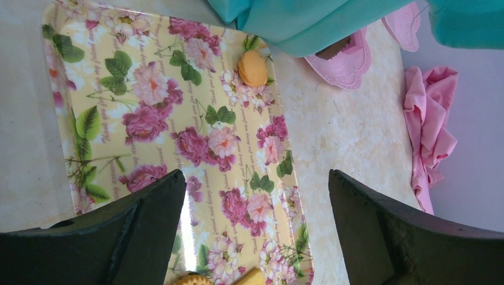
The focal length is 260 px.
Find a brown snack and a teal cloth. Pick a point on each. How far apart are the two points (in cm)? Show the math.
Brown snack: pixel (252, 70), depth ≈ 27.6 cm
Teal cloth: pixel (301, 25), depth ≈ 22.5 cm
Difference in the image plane ≈ 5.1 cm
Depth difference = 27.6 - 22.5 = 5.1 cm
Distance = √(difference in the image plane² + depth difference²) = √(5.1² + 5.1²) = 7.2 cm
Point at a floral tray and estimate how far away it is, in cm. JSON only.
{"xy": [160, 111], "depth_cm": 21.7}
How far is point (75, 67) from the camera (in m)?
0.183
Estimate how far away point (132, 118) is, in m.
0.202
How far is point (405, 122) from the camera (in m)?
0.616
